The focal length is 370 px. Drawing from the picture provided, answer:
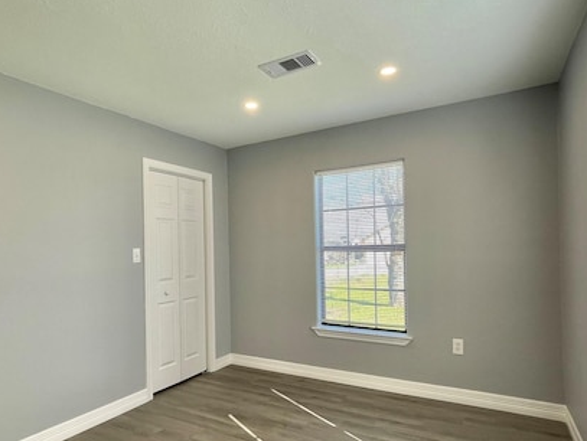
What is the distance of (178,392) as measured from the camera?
3319 millimetres

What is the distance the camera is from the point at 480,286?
3.11 meters

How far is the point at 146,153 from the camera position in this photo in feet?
11.0

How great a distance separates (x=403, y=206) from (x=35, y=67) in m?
3.01

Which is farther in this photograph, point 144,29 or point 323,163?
point 323,163

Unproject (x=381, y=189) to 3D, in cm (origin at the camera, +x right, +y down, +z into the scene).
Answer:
(82, -28, 359)

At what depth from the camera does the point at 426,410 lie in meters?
2.96

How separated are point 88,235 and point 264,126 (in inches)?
74.3

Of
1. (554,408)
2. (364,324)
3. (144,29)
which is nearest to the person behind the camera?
(144,29)

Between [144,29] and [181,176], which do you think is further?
[181,176]

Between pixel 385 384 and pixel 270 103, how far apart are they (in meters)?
2.72

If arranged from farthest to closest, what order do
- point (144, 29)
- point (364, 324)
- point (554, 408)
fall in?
point (364, 324), point (554, 408), point (144, 29)

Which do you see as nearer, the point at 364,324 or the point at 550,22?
the point at 550,22

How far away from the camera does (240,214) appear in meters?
4.26

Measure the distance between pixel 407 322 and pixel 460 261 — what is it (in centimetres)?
71

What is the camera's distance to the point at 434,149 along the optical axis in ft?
10.9

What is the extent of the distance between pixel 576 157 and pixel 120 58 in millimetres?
2792

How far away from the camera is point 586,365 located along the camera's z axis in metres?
2.11

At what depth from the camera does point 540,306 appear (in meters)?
2.91

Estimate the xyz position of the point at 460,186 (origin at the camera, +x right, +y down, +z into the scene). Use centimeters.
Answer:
(140, -27, 323)

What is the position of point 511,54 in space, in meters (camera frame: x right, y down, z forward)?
(1.35, -1.03, 2.47)

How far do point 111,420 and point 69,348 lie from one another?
2.31 feet

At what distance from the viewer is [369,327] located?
3.56 m
